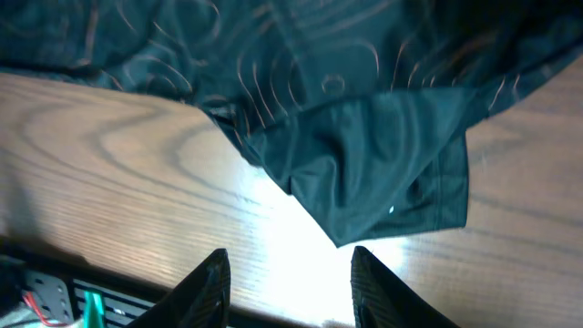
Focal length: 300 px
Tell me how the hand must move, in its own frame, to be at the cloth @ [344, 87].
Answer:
Right by 0.039 m, up by 0.033 m, forward by 0.143 m.
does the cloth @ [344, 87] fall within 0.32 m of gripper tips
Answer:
Yep.
